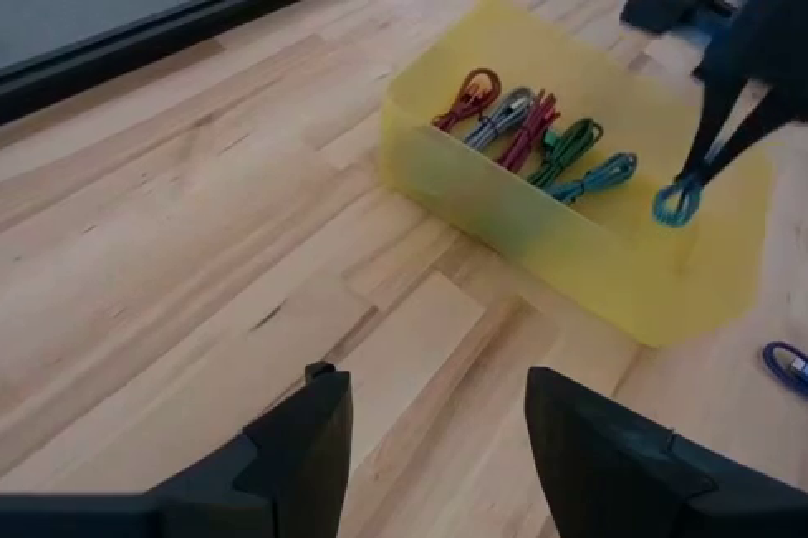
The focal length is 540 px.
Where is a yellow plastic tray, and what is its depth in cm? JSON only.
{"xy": [661, 278], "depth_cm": 30.7}
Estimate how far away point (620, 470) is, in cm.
7.1
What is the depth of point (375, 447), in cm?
28.3
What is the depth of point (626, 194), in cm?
44.1
